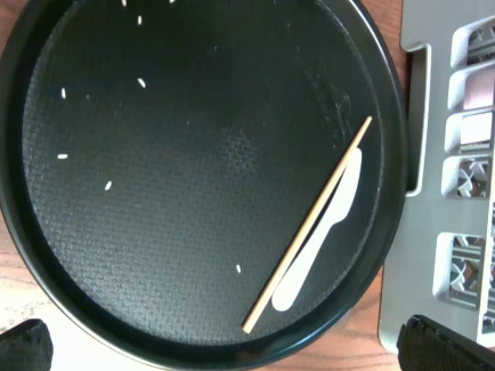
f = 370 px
For the fingers to line up with the chopstick at pixel column 306, row 228, the hand should shift 0.074 m to the right.
Seen from the camera, the chopstick at pixel column 306, row 228 lies at a depth of 0.342 m.
